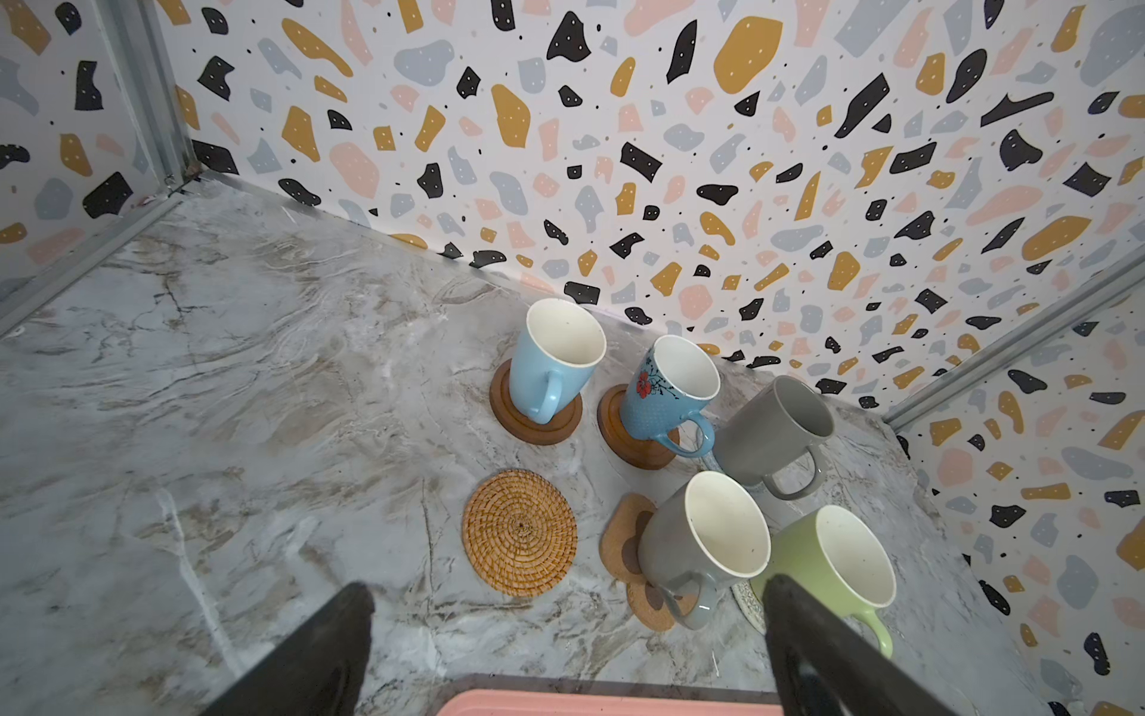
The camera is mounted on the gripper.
Which way across the photo must the grey mug seen at (785, 423) be dragged so that it reaches the rattan coaster seen at (519, 523)? Answer right or left.
Answer: left
With the gripper camera view in mind, would the rattan coaster seen at (519, 523) be wider than 4 centimetres? (yes/no)
Answer: yes
If the grey mug seen at (785, 423) were picked up and set down at the light blue mug seen at (570, 346), which way would it have moved across the image: left or right?
Answer: left
Compared with the rattan coaster seen at (519, 523), is the light blue mug seen at (570, 346) down or up in the picture?
Answer: up
The brown wooden disc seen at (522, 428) doesn't move. Which way, right or left, does the grey mug seen at (785, 423) need to travel in the image to reach it?
Answer: left
Can you confirm whether the light blue mug seen at (570, 346) is wider than 5 centimetres? (yes/no)
Answer: yes
